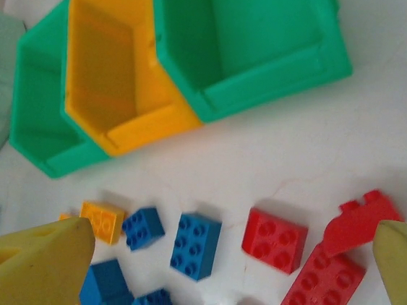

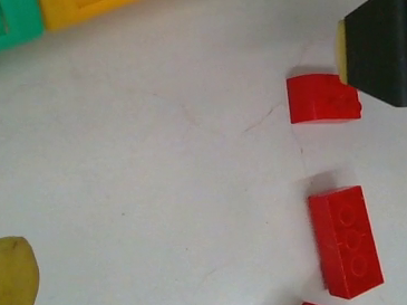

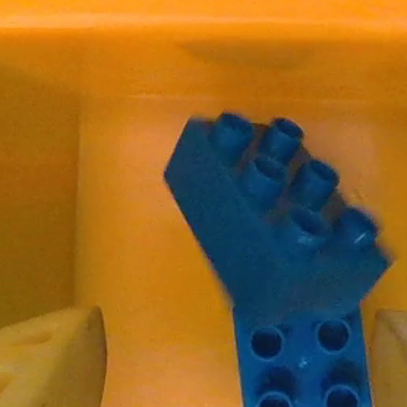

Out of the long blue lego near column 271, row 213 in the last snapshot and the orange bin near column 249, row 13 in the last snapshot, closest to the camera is the orange bin.
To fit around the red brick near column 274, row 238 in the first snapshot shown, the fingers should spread 0.04 meters.
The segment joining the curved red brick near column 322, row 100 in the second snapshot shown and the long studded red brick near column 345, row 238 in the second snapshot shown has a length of 0.09 meters.
